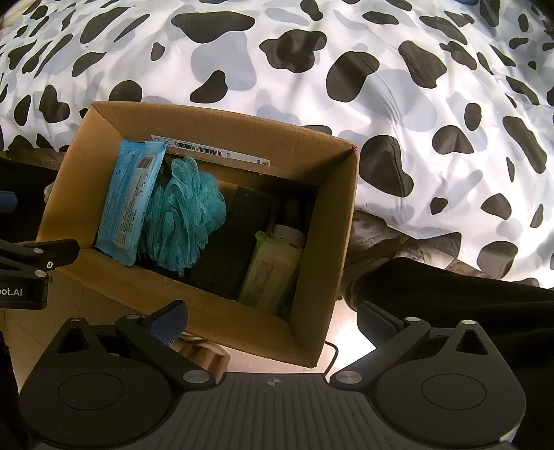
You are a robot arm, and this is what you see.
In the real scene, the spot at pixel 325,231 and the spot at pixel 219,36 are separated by 244 millimetres, point to point.
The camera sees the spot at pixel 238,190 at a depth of 279 millimetres.
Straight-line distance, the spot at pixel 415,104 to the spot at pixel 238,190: 214 millimetres.
